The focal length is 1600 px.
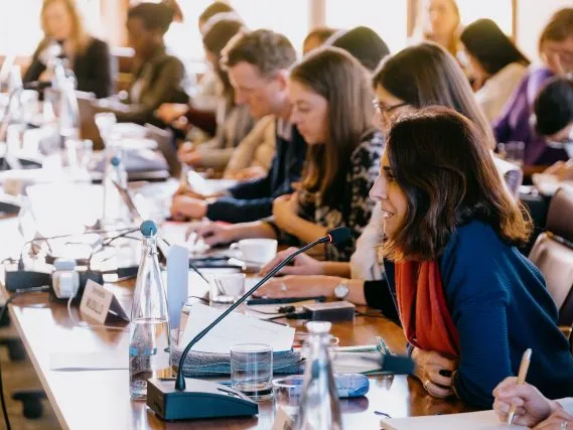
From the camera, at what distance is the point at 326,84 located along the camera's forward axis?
14.6 feet

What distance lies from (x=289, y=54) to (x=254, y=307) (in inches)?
98.2

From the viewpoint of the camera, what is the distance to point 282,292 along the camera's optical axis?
11.4 feet

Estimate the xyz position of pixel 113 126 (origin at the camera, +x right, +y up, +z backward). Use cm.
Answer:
(-73, 37, -672)

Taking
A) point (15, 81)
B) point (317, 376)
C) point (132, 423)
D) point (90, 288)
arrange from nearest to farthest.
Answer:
point (317, 376) → point (132, 423) → point (90, 288) → point (15, 81)

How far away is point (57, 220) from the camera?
181 inches

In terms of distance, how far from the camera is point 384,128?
148 inches

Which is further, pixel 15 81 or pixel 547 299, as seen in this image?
pixel 15 81

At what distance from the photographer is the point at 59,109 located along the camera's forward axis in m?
7.05

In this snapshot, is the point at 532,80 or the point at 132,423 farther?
the point at 532,80

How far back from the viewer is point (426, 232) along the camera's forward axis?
8.52ft

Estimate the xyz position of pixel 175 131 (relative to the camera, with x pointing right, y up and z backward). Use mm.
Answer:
(-628, 474, -9070)

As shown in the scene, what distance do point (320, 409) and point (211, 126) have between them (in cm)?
721

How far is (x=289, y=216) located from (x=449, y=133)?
213 cm

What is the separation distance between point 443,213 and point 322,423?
106 centimetres

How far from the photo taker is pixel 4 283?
3.67 m

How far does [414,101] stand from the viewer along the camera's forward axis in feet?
12.3

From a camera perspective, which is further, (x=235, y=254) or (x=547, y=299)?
(x=235, y=254)

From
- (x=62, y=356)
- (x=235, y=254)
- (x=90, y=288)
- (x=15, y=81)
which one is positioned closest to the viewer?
(x=62, y=356)

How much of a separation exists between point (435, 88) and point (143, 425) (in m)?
1.75

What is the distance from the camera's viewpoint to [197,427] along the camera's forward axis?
2198 mm

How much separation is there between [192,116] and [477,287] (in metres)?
6.38

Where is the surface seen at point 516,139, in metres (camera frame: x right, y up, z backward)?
(1.16, 0.38, -8.05)
